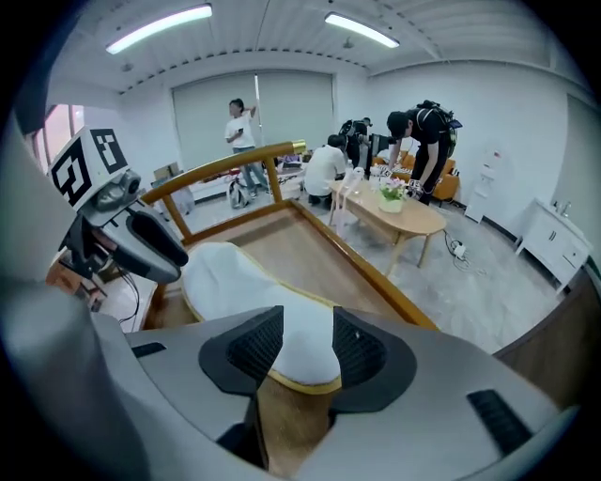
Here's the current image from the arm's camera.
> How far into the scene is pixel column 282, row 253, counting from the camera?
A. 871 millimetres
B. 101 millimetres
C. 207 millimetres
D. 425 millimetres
C
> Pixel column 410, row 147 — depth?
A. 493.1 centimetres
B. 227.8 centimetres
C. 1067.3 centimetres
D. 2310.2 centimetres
B
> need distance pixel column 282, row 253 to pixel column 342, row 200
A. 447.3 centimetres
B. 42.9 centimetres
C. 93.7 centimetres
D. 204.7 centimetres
C
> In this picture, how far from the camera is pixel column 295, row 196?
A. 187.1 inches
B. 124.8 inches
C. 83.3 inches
C
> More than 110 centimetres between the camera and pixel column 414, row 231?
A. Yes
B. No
B
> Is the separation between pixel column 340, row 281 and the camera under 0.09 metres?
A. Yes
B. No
B
